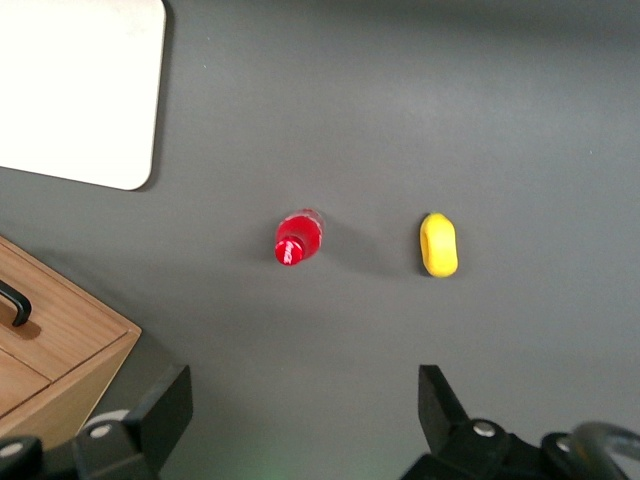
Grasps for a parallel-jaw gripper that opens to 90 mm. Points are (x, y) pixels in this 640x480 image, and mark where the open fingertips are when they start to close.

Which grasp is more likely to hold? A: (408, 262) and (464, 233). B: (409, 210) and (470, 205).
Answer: A

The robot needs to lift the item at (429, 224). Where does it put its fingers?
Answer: [[413, 246], [457, 241]]

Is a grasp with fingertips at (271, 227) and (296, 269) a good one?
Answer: Yes

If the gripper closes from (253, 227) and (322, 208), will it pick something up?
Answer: No

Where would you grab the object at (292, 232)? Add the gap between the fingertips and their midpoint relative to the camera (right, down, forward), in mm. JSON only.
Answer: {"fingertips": [[264, 252], [324, 240]], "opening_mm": 64, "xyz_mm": [-31, 7, 398]}

